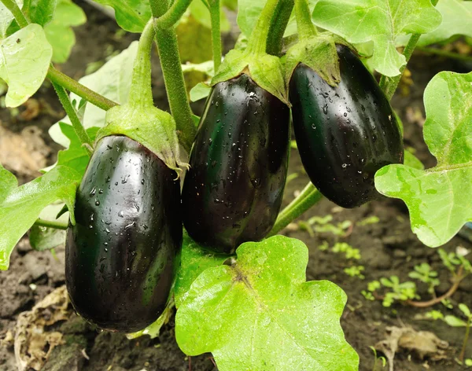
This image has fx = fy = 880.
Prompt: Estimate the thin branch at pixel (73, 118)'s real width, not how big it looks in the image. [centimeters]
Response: Approximately 0.7 centimeters

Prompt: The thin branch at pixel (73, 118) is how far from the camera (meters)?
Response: Approximately 0.729 meters

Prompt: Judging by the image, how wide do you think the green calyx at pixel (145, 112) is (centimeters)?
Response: Approximately 5.4 centimeters

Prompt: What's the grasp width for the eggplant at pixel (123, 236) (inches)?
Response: Approximately 3.2 inches

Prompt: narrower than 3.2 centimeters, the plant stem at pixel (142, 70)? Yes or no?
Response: Yes

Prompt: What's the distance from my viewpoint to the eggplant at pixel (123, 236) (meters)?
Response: Approximately 0.635 meters

